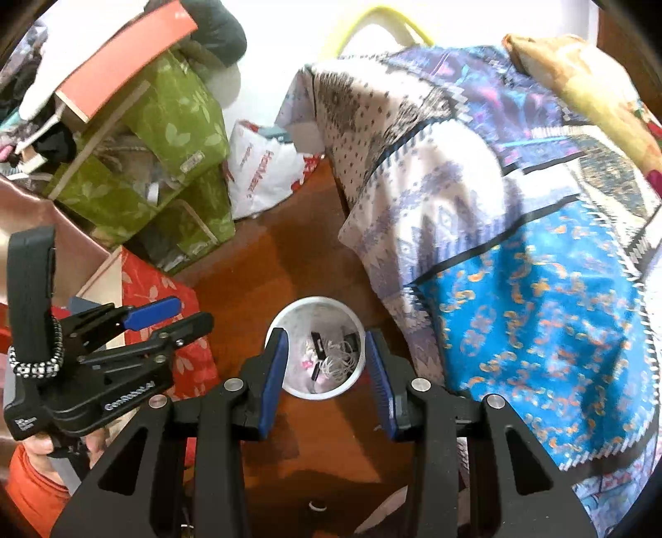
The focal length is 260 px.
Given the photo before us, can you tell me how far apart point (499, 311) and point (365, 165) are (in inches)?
7.73

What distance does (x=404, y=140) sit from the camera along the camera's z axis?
0.190 metres

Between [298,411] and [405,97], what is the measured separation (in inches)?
25.37

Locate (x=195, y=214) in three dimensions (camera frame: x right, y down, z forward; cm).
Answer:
(-38.1, -17.6, 68.1)

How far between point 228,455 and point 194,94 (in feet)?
1.920

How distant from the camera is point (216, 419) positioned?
0.200 feet

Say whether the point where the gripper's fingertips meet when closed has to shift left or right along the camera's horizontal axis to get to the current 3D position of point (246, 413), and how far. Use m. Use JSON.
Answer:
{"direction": "left", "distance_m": 0.025}

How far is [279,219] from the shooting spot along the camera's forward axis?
0.807 metres

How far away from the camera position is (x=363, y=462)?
0.479 m

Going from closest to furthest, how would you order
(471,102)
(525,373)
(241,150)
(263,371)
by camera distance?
(263,371)
(525,373)
(471,102)
(241,150)

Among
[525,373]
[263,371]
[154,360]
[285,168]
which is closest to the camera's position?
[263,371]

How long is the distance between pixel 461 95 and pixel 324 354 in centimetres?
55.9

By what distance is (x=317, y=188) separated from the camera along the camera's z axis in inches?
32.43

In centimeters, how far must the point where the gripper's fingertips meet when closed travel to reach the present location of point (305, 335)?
46.3

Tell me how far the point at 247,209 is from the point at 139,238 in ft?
1.249

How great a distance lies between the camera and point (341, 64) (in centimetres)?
27.1

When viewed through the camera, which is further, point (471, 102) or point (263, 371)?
point (471, 102)

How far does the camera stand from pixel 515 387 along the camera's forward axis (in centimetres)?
15.5

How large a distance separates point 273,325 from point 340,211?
0.440 metres

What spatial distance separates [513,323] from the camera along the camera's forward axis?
0.159 meters

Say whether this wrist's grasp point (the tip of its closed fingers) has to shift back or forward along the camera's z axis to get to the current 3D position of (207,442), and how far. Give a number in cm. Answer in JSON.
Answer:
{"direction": "back", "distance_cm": 7.7}

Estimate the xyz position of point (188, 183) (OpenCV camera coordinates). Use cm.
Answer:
(-30.6, -20.6, 49.8)

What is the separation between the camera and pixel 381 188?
0.222 metres

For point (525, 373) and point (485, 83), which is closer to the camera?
point (525, 373)

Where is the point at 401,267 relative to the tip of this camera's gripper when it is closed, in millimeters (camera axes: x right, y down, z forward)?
(73, -43, 107)

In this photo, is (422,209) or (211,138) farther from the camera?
(211,138)

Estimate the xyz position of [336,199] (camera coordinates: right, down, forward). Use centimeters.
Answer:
(4.1, -23.7, 78.8)
